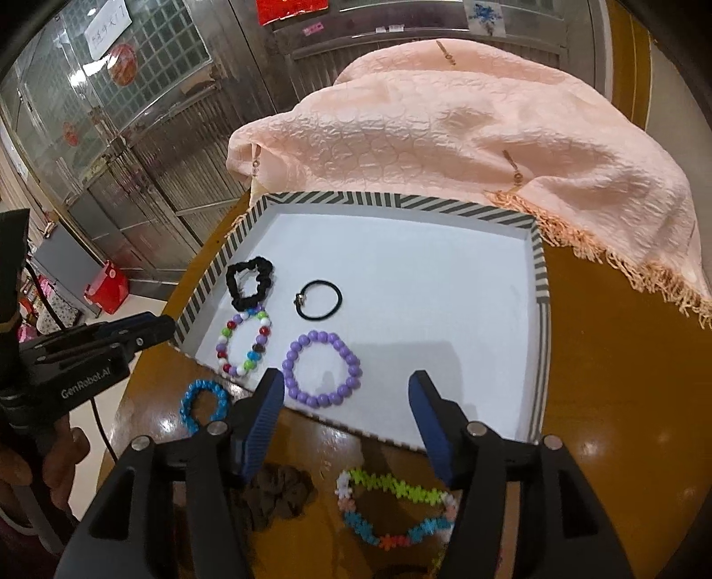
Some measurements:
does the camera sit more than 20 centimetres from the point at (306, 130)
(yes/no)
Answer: Yes.
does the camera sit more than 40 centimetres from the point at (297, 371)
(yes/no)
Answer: No.
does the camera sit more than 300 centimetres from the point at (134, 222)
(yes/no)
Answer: No.
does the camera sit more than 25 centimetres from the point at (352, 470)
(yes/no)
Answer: No.
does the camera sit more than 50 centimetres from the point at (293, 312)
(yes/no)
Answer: No.
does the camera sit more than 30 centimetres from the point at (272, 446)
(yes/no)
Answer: No.
